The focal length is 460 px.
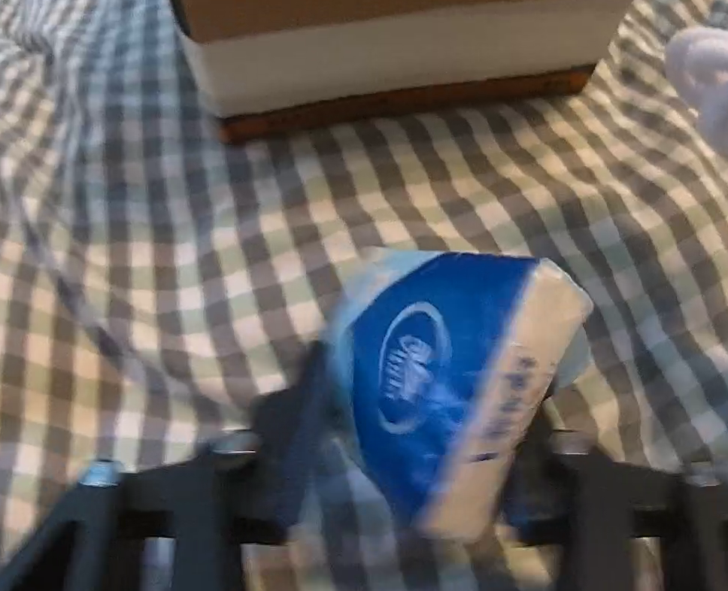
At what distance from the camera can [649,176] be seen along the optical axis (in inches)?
6.05

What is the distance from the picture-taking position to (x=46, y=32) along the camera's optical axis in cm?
21.5

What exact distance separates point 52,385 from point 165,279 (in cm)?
5.7

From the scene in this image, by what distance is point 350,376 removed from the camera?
101mm

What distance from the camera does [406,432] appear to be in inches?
3.32

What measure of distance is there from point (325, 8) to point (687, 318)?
0.518 feet

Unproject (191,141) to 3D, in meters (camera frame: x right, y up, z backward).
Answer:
(-0.073, 0.062, -0.176)

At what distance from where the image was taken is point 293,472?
0.257ft

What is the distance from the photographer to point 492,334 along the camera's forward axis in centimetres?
7.5

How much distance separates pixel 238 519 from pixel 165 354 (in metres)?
0.084

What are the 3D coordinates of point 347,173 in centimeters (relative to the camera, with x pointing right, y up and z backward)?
(-0.6, 4.5, -16.8)

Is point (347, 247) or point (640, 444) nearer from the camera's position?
point (640, 444)

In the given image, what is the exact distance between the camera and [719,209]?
0.136m

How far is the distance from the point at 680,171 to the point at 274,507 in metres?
0.179

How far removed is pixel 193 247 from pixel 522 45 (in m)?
0.146

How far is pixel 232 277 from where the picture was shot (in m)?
0.153

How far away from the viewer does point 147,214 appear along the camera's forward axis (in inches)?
6.50

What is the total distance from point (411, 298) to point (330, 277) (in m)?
0.059

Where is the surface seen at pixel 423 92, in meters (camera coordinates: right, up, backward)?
(0.023, 0.080, -0.170)

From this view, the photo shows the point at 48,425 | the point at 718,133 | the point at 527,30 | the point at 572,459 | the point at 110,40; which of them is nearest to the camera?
the point at 572,459

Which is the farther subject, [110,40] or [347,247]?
[110,40]

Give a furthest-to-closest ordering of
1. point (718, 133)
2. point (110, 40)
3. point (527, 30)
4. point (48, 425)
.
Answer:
point (110, 40), point (527, 30), point (48, 425), point (718, 133)

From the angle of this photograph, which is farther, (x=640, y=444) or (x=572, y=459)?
(x=640, y=444)
